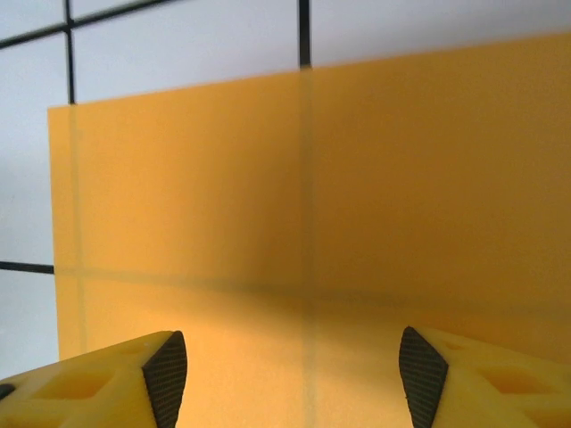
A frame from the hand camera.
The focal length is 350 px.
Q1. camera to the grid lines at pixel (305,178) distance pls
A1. 10.7 centimetres

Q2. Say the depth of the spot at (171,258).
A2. 12.8 centimetres

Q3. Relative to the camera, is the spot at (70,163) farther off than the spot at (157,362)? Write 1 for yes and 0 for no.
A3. 1

